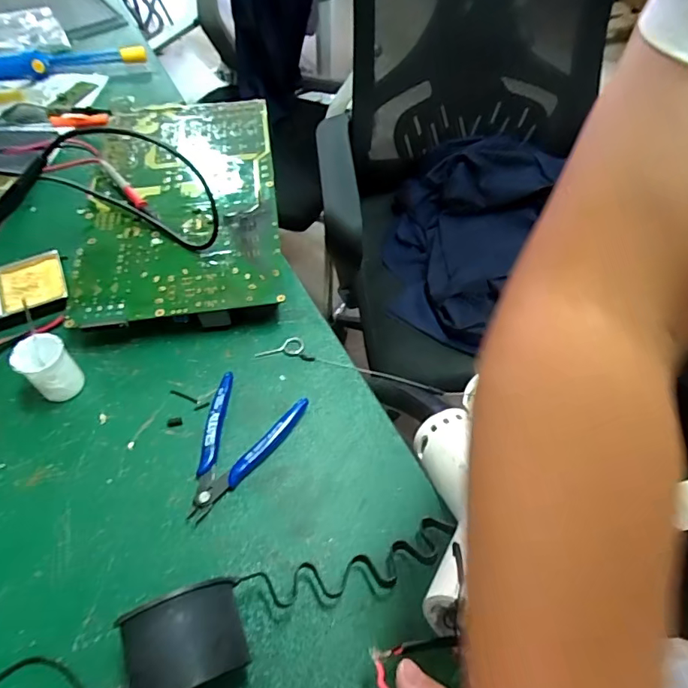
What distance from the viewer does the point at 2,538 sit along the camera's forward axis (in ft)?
1.194

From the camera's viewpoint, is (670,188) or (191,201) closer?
(670,188)

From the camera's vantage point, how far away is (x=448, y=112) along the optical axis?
94.0cm

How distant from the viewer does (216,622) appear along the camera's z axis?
283 millimetres

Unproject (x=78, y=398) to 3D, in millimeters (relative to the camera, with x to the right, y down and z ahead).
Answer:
(-233, 48, 434)

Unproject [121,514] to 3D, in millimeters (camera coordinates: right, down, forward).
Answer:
(-169, 129, 375)

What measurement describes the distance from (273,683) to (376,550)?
104 mm

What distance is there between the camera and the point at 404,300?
881 millimetres

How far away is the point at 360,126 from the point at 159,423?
0.730 meters

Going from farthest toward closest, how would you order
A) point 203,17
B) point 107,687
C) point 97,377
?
point 203,17, point 97,377, point 107,687

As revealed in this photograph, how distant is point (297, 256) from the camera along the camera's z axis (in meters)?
1.652

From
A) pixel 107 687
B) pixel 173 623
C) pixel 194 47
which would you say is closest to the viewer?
pixel 173 623

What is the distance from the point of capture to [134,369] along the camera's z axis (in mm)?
449

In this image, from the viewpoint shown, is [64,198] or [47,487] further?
[64,198]

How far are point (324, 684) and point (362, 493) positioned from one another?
125mm

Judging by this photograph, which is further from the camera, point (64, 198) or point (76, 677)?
point (64, 198)

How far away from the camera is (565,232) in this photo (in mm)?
204

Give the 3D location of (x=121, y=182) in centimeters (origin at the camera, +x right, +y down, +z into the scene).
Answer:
(-24.4, -17.6, 54.1)

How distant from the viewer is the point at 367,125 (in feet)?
3.108

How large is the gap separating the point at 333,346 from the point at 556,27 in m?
1.004

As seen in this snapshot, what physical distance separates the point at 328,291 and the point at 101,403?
1006 millimetres

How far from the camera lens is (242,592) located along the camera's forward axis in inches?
13.52

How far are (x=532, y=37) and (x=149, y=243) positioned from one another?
1001mm
